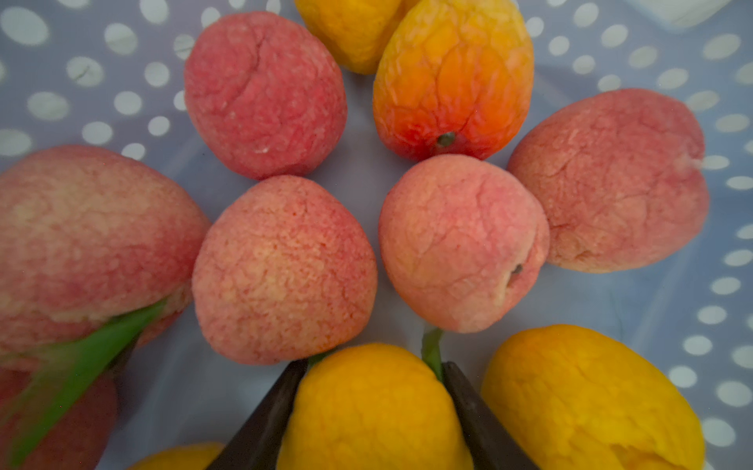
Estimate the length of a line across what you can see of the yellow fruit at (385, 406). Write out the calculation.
Actual span ~ 4.3 cm
Edges: (294, 406), (453, 406)
Span in the image = 453 - 294 = 159 px
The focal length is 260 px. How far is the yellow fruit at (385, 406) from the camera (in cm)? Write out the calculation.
Depth = focal length * actual span / span in the image = 260 * 4.3 / 159 = 7.0 cm
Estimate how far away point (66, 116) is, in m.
0.087
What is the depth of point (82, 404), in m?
0.092
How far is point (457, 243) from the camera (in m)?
0.070
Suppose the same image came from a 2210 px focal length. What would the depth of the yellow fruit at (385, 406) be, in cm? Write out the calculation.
Depth = focal length * actual span / span in the image = 2210 * 4.3 / 159 = 59.8 cm
